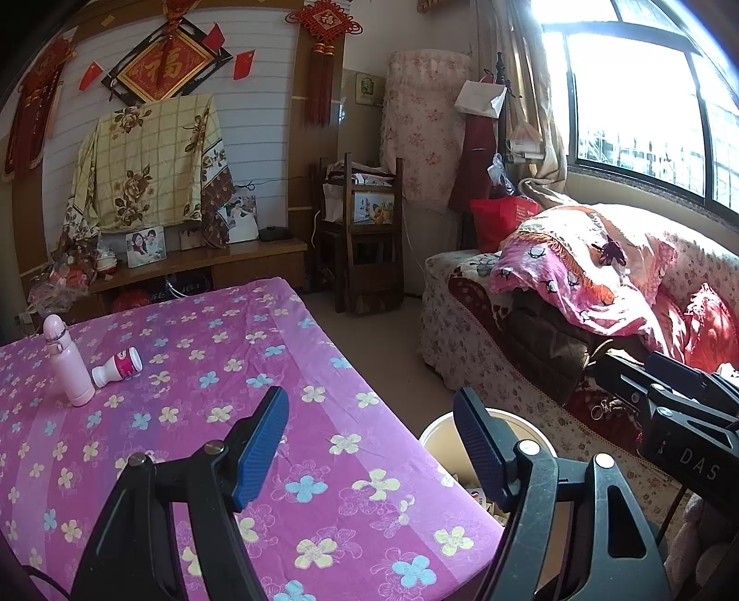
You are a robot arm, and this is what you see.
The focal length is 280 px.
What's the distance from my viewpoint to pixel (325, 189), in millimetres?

1582 millimeters

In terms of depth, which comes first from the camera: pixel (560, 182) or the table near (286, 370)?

the table near (286, 370)

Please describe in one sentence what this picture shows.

The picture shows a sunlit living room with a table covered by a purple floral cloth, a sofa draped with fabrics beneath a window, red hanging decorations on the walls, and black gripper jaws with blue pads in the foreground.

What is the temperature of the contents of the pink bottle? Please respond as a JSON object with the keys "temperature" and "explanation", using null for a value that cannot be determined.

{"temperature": null, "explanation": "The temperature of the bottle's contents cannot be determined from a photo."}

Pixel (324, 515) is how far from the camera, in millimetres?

240 millimeters

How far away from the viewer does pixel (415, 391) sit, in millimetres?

1071 millimeters

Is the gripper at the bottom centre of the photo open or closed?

The gripper is open.

